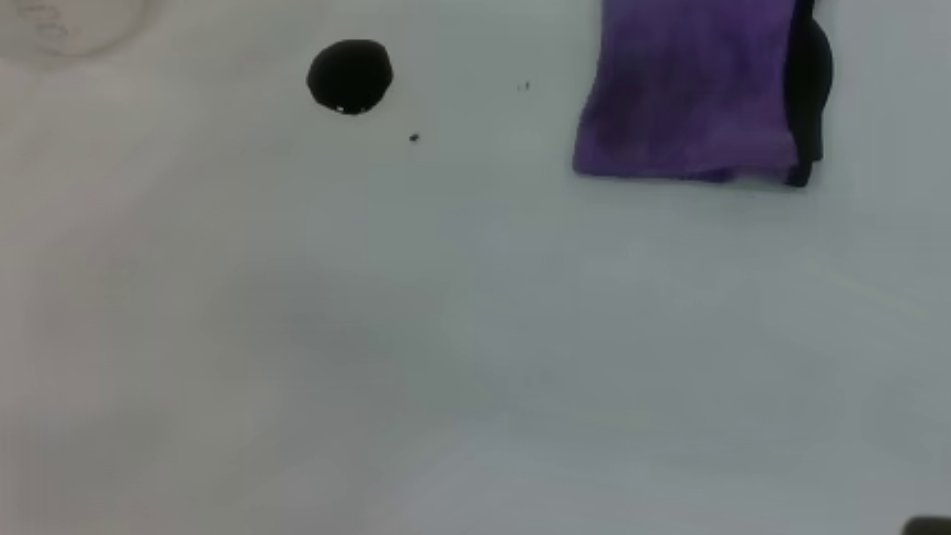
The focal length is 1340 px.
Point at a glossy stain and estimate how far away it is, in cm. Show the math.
Pixel: (348, 78)
Endpoints: (309, 77), (392, 77)
Size in pixels = 392 − 309 = 83 px
Real size ≈ 3.8 cm
Distance from the camera = focal length × real size / size in pixels = 1340 × 3.8 / 83 = 61.3 cm
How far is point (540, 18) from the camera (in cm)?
62.2
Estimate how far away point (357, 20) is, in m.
0.627
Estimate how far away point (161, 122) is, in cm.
60.2
